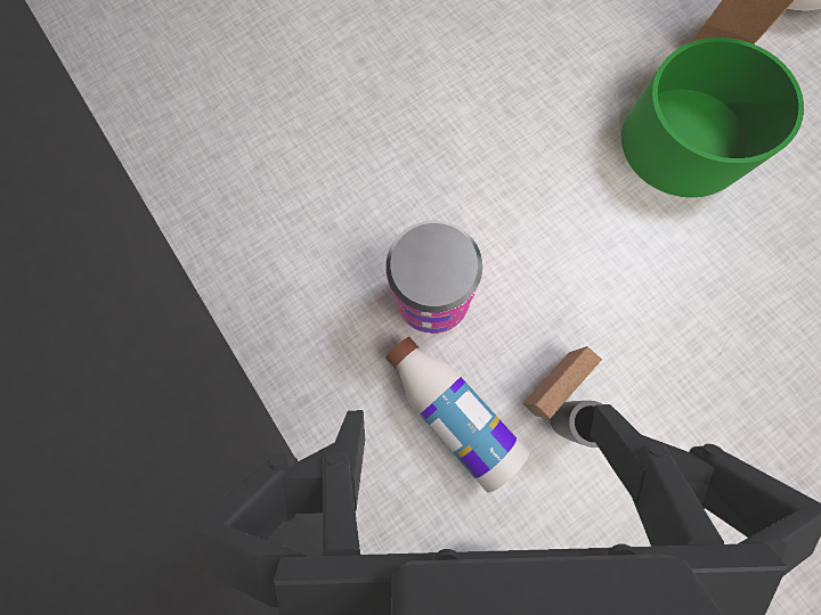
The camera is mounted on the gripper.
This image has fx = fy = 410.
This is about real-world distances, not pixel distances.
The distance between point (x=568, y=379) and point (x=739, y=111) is 356 mm.
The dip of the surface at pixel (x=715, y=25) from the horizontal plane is 90 deg.
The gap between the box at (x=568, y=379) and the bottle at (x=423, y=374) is 28 mm.
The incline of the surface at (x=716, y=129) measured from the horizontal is 0 deg.
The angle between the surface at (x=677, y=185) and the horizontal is 89 deg.
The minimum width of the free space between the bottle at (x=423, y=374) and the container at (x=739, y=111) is 285 mm.
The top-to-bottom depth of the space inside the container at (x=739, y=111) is 61 mm.
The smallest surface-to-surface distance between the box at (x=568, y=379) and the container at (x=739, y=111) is 200 mm.
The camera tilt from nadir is 13 deg.
